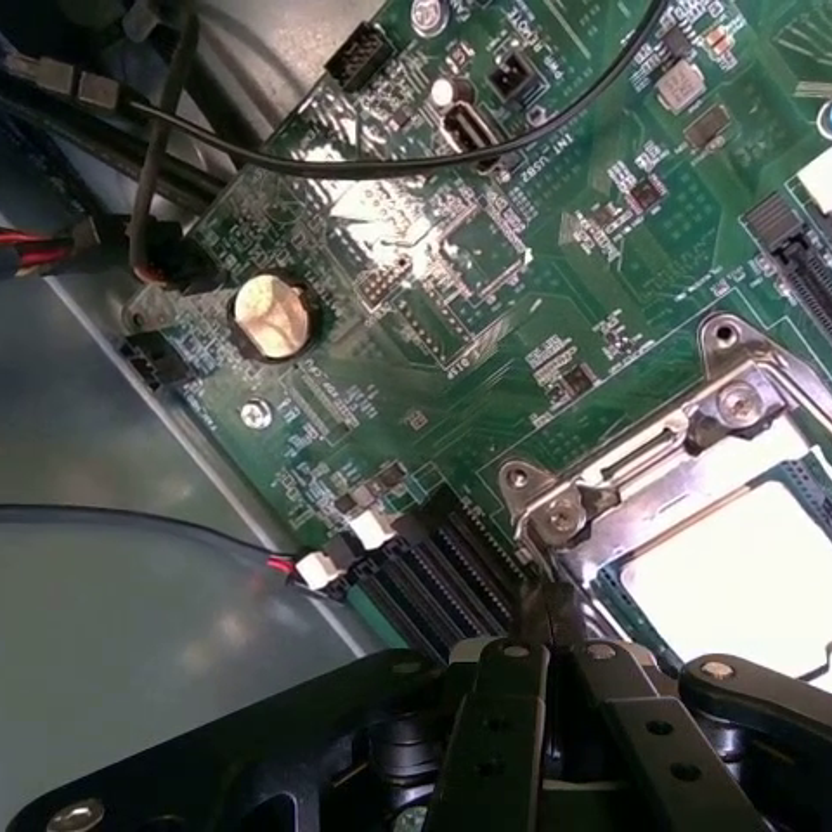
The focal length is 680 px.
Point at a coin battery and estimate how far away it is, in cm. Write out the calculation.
Location: (274, 316)
Edges: (272, 274), (272, 361)
Size in the image = 361 - 274 = 87 px
Actual size ≈ 2.1 cm
Depth = focal length · actual size / size in the image = 680 · 2.1 / 87 = 16.4 cm
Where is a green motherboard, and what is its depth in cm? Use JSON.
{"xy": [456, 260], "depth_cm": 15.3}
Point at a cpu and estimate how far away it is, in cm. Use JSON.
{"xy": [742, 572], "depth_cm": 14.8}
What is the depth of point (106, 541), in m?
0.147
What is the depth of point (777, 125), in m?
0.128
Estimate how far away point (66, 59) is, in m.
0.160
